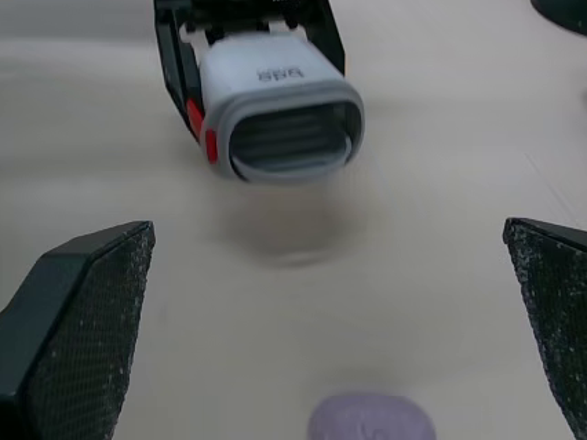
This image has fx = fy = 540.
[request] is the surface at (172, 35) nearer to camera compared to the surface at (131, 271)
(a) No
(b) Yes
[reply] a
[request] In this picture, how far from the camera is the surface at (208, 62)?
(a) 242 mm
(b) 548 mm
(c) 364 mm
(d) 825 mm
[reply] a
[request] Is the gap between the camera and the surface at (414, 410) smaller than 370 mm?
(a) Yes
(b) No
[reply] a
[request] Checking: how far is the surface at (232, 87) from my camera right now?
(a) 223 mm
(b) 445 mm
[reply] a
